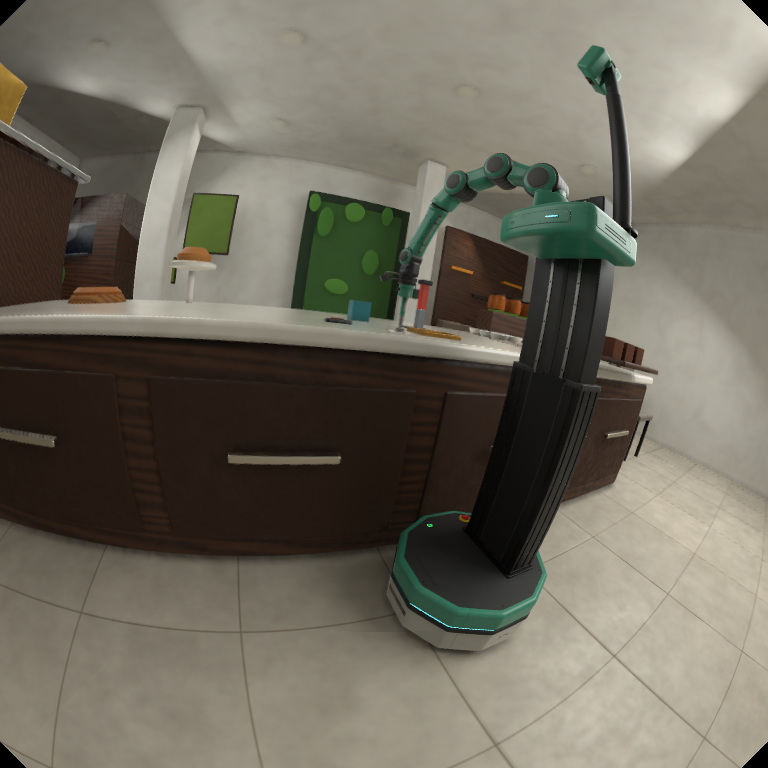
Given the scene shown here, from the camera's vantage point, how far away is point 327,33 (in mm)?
1304

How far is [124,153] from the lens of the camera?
9.091 ft

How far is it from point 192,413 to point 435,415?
2.736 ft

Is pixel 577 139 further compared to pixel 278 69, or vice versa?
pixel 577 139

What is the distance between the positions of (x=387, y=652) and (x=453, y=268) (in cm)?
521.9

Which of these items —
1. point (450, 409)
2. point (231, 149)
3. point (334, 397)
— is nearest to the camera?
point (334, 397)

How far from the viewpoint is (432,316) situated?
5.257 m

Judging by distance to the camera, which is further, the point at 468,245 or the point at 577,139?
the point at 468,245

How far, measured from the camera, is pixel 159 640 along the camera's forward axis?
1.862ft

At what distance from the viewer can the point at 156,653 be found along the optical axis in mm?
519

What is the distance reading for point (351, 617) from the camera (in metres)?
0.883

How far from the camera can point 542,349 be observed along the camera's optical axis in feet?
2.748

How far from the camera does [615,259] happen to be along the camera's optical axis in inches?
23.00

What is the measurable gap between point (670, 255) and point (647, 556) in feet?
13.783

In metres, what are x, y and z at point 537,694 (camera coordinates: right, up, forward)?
(0.484, -0.978, 0.562)

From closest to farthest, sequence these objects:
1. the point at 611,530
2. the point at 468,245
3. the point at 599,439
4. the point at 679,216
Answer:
the point at 611,530 < the point at 599,439 < the point at 679,216 < the point at 468,245

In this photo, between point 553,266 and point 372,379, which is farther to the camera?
point 372,379

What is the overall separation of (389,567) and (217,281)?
14.491 ft

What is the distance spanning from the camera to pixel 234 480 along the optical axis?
937 mm

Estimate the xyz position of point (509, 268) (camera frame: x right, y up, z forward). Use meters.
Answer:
(2.419, 2.226, 5.493)

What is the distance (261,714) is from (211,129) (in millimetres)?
5132

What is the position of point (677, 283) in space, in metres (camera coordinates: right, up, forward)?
(4.075, 1.395, 2.882)

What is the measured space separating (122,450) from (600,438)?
95.62 inches
